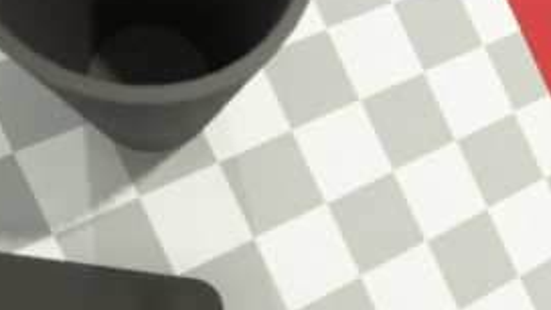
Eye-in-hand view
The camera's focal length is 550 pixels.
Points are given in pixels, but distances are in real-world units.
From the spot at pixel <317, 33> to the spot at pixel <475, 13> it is 0.068 m.
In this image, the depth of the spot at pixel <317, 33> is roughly 0.211 m.
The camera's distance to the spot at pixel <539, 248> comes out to 0.214 m.
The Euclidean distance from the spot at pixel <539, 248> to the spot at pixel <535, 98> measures 0.061 m.
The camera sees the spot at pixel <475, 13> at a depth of 0.227 m.
